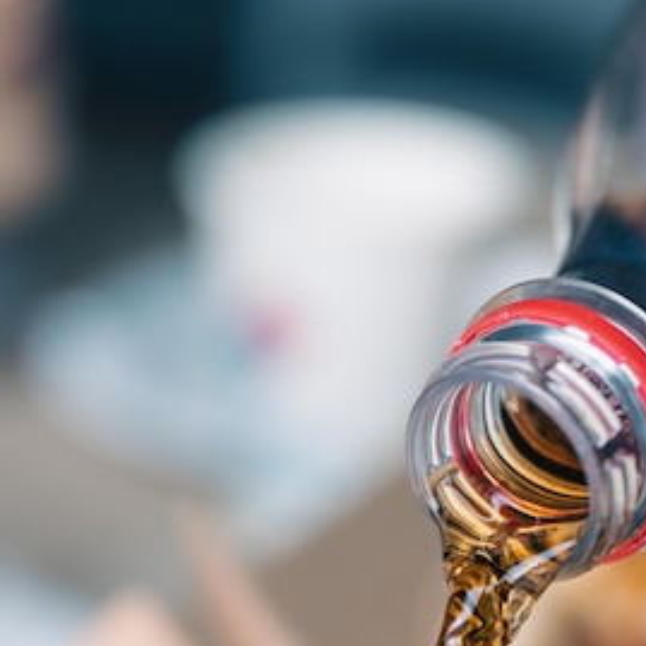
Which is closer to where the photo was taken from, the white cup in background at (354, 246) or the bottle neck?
The bottle neck
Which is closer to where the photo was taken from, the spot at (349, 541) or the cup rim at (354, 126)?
The spot at (349, 541)
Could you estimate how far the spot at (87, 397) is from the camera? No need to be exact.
695 mm
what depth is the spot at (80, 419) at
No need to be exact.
693 mm
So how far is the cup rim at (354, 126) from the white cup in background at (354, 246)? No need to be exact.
98 mm
